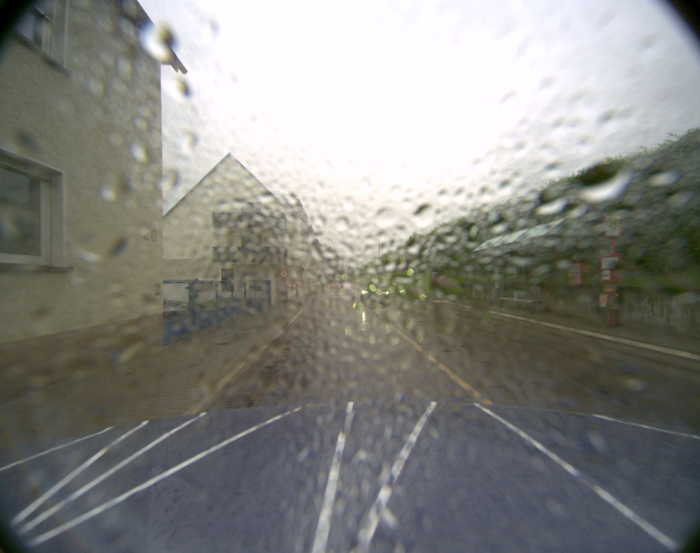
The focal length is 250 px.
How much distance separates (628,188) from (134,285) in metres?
13.7

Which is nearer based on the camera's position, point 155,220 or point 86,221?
point 86,221

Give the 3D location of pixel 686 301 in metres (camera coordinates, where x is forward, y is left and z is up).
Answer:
(5.24, -7.15, -0.47)

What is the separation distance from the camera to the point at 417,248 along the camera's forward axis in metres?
27.2

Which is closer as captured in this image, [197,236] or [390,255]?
[197,236]

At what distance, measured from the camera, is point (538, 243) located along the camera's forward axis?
7423mm

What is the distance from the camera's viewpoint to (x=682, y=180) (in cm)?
669

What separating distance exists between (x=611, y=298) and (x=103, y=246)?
1128cm

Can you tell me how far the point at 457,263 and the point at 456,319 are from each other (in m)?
10.7

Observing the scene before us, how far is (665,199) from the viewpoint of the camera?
275 inches

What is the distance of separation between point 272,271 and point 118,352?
690 inches

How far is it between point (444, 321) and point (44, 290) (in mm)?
10011

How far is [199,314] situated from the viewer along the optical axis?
6.99 meters

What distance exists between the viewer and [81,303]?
3.79 meters

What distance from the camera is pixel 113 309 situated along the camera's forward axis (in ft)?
14.3

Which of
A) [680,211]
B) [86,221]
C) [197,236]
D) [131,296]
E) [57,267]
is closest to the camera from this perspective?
[57,267]

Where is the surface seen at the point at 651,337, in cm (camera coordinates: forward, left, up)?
(581, -710, -137)

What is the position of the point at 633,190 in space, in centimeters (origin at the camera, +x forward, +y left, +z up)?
(766, -878, 276)

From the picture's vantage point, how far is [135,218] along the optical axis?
483 centimetres

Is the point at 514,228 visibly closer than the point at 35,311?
No

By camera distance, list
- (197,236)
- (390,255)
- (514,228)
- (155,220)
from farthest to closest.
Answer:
(390,255), (197,236), (514,228), (155,220)

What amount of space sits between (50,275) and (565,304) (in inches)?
507

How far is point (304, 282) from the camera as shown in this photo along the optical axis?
76.2 feet
